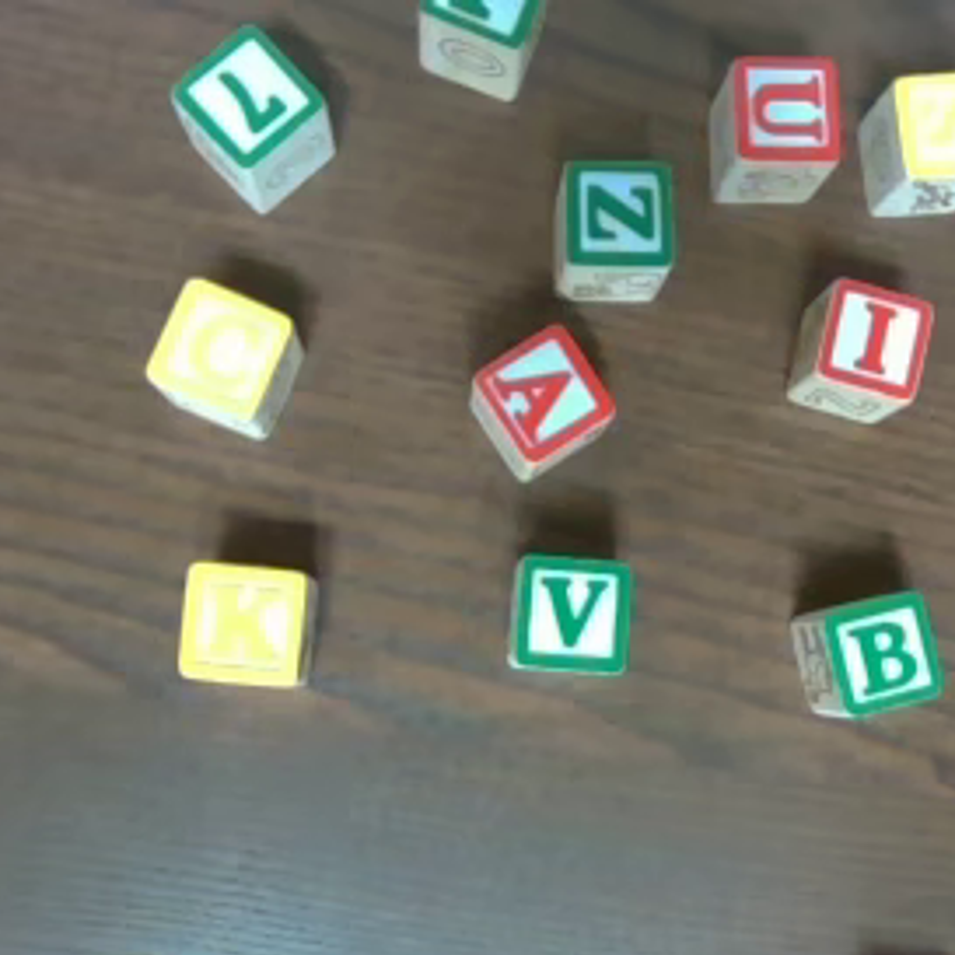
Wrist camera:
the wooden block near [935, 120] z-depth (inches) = 12.7
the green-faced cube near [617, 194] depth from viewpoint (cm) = 31.2
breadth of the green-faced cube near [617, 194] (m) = 0.033
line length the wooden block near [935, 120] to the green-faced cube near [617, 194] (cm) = 9.6
